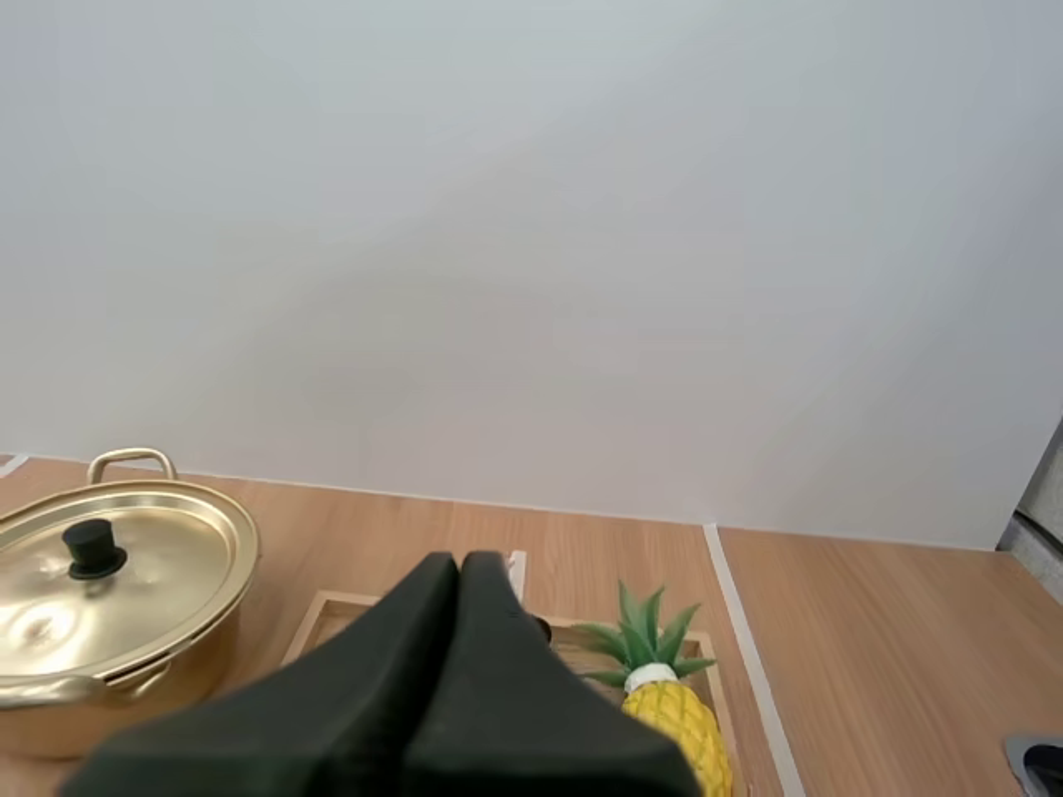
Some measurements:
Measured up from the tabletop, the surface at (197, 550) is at 71 mm.
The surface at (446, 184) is 268 mm above the tabletop.
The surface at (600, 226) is 249 mm above the tabletop.
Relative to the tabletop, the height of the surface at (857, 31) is 382 mm.
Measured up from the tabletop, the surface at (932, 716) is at 0 mm.
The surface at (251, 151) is 279 mm above the tabletop.
